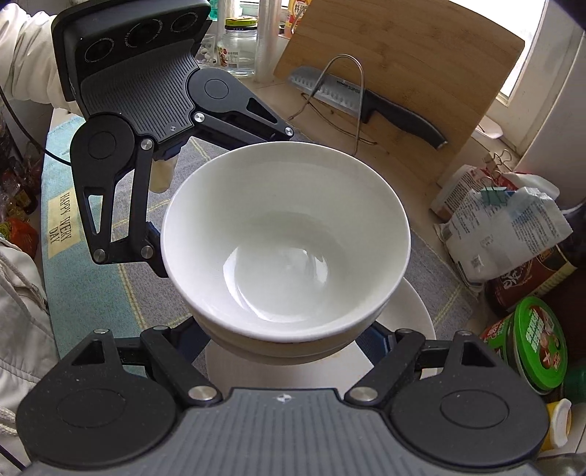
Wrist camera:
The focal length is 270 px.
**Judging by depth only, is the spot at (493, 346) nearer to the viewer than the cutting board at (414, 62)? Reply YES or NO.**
YES

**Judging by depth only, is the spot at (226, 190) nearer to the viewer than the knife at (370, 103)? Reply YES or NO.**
YES

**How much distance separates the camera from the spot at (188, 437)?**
4.1 cm

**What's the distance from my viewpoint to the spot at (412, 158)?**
29.9 cm

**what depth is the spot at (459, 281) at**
27.7 cm

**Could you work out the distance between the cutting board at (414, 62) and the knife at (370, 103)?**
8.8 cm

